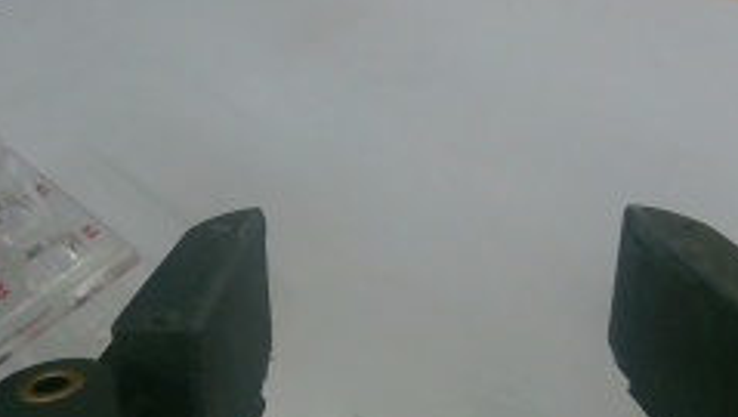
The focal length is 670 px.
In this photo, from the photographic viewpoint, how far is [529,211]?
25.1cm

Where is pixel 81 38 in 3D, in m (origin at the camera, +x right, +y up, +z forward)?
(-0.156, 0.092, 0.381)

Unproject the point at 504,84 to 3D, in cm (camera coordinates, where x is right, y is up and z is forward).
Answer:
(6.2, 5.6, 30.8)

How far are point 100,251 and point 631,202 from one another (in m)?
0.185

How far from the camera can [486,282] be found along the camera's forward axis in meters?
0.230

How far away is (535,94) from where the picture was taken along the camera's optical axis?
0.987 ft

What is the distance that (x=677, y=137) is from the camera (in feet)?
0.887

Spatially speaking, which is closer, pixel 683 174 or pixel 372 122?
pixel 683 174

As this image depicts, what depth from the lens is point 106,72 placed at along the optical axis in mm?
353

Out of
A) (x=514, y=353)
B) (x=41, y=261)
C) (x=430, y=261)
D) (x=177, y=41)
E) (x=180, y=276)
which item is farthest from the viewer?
(x=177, y=41)

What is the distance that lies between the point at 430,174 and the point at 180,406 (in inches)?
8.66

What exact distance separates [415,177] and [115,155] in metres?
0.134

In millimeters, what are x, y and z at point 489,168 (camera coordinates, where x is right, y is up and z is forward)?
(48, 16, 271)

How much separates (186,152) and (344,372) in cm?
13.6

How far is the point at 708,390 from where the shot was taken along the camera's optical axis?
0.065 m

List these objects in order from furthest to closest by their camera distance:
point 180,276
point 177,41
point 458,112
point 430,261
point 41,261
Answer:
point 177,41 > point 458,112 > point 430,261 > point 41,261 > point 180,276

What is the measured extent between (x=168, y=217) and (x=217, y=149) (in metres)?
0.043

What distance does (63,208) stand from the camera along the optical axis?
17.4 centimetres

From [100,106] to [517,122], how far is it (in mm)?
197

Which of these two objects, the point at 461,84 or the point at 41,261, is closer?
the point at 41,261

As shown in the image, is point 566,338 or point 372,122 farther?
point 372,122

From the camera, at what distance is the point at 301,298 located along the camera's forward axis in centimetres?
23.5

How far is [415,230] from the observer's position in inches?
9.92
